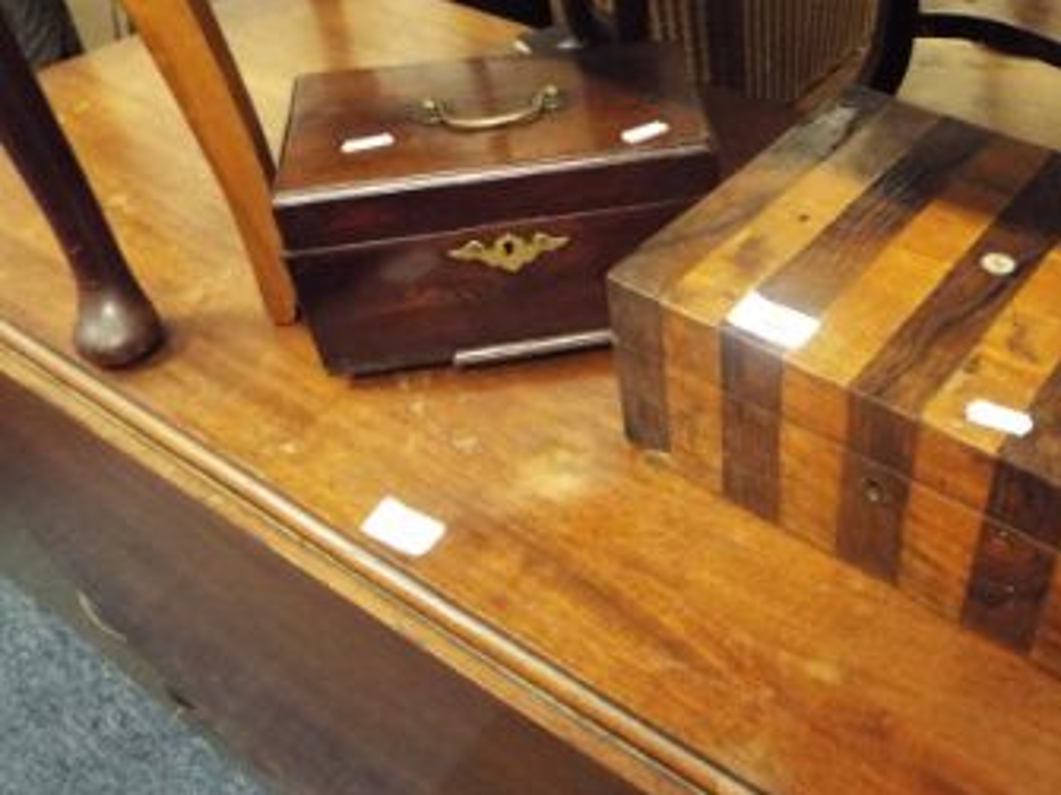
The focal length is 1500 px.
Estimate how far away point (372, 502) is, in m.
0.731
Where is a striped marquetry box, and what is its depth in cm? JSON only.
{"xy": [996, 378], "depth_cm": 61.9}
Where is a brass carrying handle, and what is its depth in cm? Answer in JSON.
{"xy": [492, 121], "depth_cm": 74.7}
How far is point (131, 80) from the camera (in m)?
1.030
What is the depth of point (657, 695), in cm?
65.5
